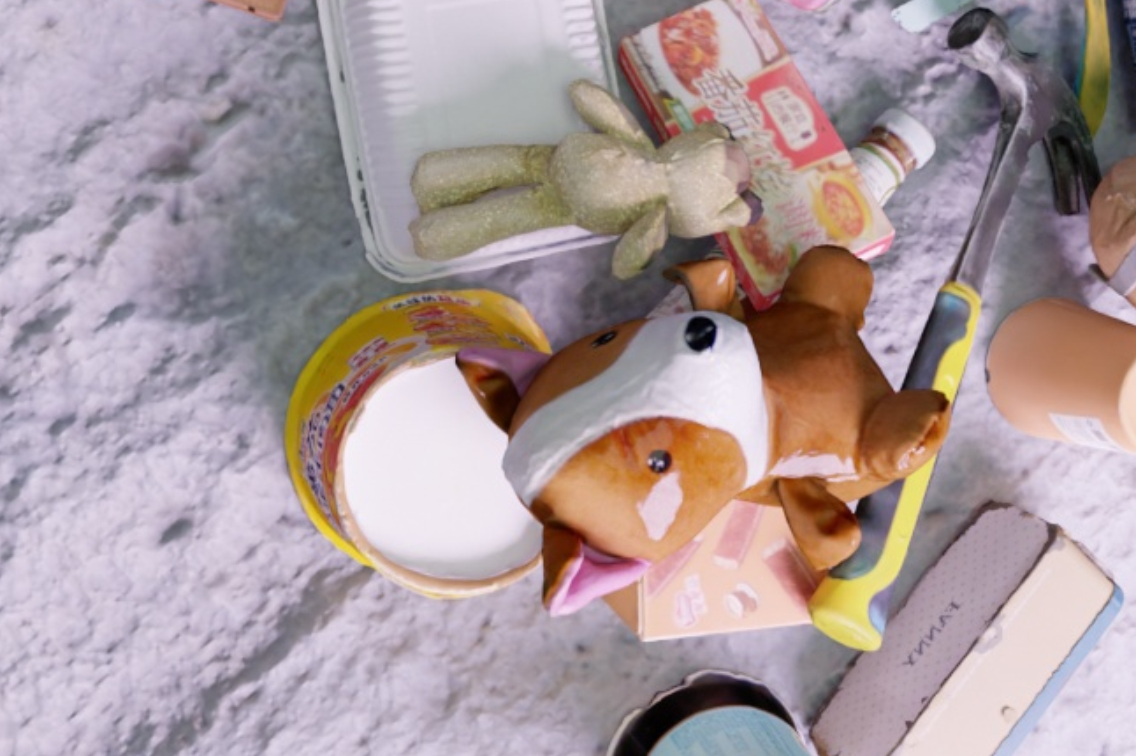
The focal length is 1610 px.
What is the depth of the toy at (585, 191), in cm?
72.5
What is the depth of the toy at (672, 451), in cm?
67.3
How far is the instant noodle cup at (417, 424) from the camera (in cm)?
73.4
